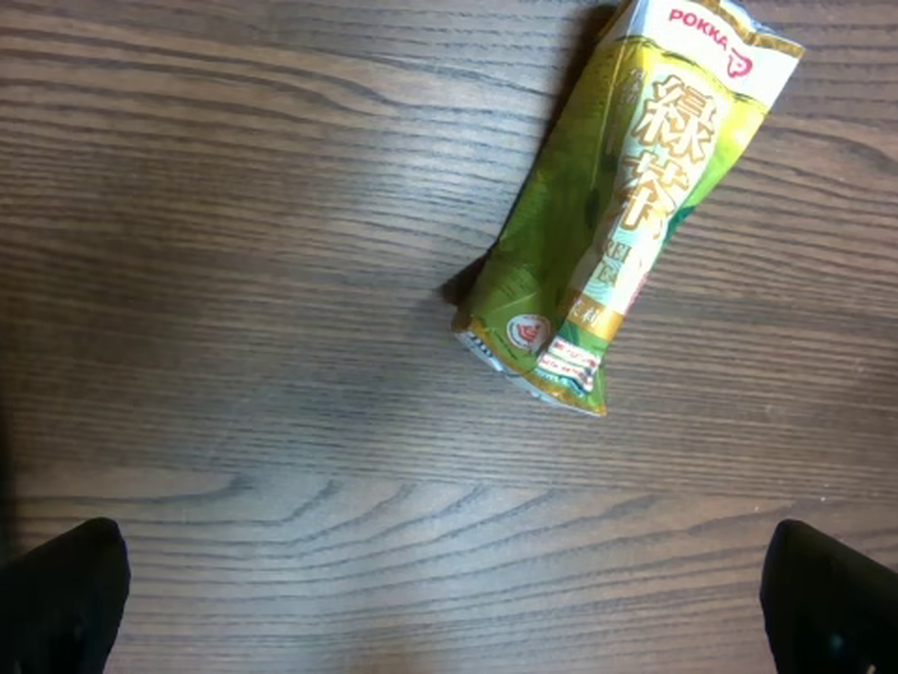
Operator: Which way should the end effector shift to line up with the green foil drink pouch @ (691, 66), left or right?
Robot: Right, that's it.
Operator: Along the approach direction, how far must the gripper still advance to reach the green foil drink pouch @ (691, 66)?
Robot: Looks like 11.9cm.
